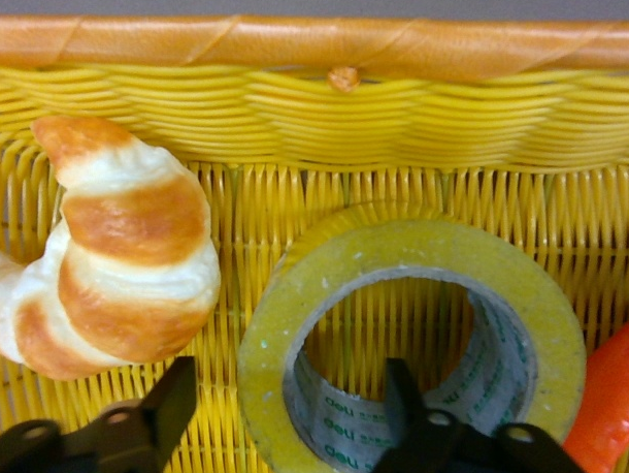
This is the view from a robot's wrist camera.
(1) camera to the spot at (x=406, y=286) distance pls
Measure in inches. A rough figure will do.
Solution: 7 in
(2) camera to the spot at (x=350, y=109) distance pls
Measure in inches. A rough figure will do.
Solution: 5 in
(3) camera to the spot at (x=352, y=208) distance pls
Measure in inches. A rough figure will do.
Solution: 6 in
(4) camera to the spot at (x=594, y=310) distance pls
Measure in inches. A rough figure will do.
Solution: 7 in
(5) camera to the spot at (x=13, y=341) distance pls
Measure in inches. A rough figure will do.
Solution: 5 in
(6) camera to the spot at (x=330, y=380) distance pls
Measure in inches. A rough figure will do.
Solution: 7 in
